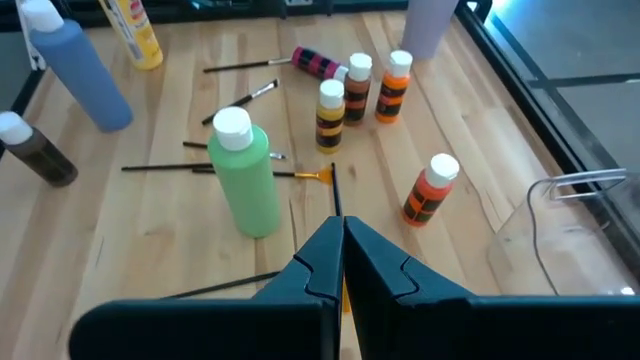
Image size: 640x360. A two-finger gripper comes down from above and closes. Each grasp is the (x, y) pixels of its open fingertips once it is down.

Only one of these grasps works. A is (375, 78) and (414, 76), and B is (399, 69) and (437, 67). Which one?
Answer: A

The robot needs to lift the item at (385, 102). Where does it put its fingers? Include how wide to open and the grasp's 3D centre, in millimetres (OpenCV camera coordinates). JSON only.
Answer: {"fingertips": [[375, 74], [416, 83]], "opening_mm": 52, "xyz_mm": [99, -125, 414]}

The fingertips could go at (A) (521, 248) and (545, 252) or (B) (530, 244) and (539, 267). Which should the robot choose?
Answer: A

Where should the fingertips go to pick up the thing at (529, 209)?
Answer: [[519, 239], [544, 242]]

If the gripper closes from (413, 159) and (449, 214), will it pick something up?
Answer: Yes

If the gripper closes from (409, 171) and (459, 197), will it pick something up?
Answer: Yes

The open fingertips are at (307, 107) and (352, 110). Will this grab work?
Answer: Yes

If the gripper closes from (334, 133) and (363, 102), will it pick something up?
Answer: No

